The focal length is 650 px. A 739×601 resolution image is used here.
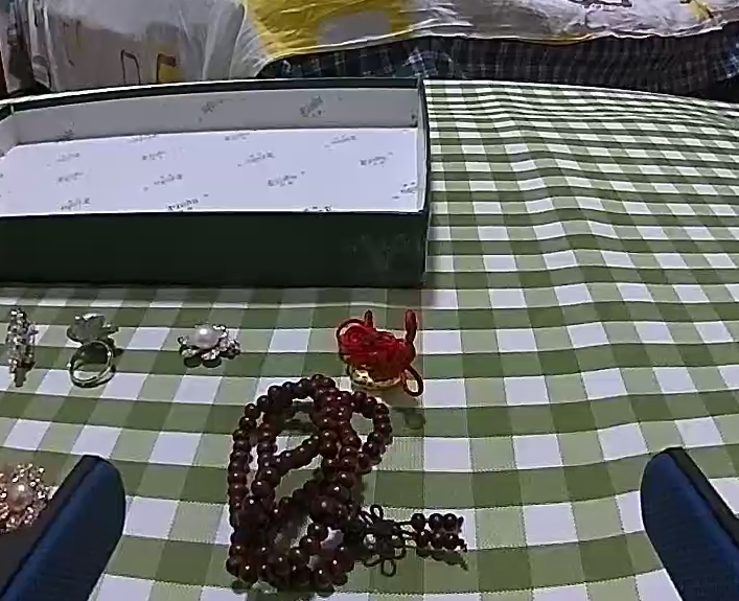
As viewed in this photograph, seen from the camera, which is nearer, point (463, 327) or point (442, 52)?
point (463, 327)

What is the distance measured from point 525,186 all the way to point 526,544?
240 millimetres

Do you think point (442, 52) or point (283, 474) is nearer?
point (283, 474)

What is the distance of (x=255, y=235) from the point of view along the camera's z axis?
10.18 inches

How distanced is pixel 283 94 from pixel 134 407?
11.22 inches

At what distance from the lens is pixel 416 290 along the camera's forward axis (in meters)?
0.27

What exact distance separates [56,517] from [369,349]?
143 millimetres

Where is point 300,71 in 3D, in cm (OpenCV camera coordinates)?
(-7.7, -25.4, 67.9)

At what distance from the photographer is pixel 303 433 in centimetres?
20.4

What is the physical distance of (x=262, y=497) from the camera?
0.547 feet

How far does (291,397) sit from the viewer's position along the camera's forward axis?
7.98 inches

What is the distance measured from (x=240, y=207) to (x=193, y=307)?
9.2cm

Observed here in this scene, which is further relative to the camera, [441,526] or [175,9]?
[175,9]

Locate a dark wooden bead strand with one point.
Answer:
[308, 471]

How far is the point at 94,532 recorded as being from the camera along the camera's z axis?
0.09 meters

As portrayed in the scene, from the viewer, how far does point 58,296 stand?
272 millimetres

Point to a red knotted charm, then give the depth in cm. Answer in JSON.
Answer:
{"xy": [376, 351], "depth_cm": 21.6}

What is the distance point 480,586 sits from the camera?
0.506ft

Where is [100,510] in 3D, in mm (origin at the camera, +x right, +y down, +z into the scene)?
(-45, 35, 96)
